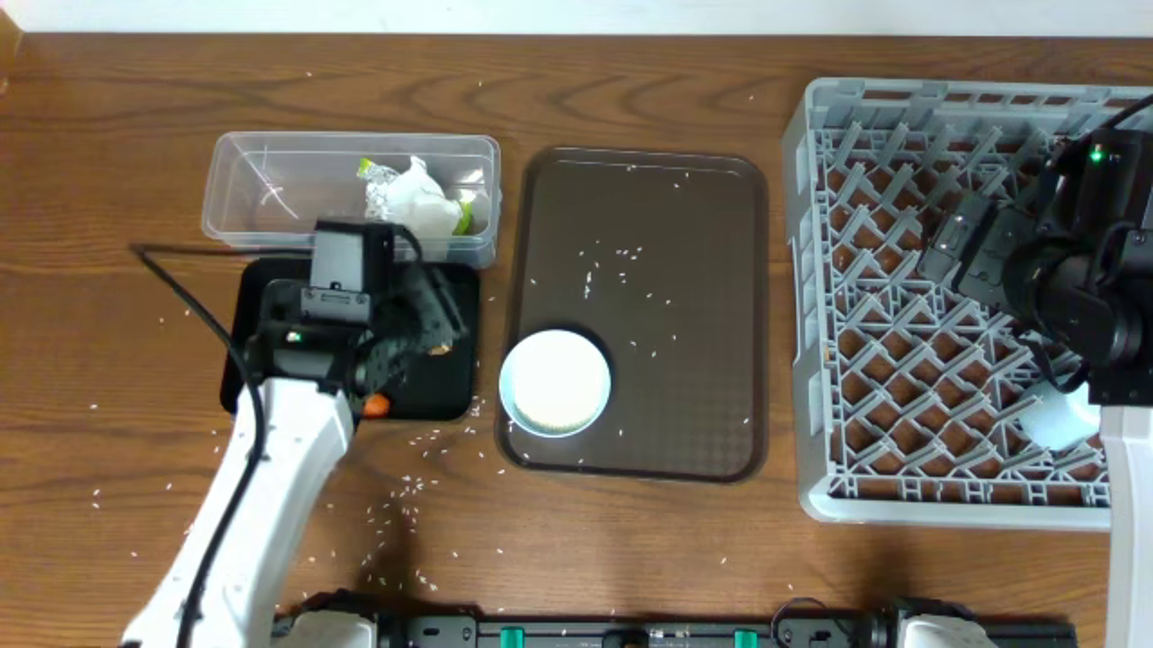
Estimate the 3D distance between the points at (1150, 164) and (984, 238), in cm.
13.9
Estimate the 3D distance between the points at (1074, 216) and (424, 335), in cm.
49.3
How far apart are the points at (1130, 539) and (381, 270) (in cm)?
49.6
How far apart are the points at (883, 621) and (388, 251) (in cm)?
52.0
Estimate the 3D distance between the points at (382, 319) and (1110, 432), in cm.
49.1
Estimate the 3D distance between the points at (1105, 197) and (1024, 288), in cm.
8.6
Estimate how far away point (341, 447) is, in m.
0.55
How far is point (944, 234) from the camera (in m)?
0.58
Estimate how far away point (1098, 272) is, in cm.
45.8
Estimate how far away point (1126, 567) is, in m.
0.41
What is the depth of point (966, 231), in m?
0.58
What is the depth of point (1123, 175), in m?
0.44
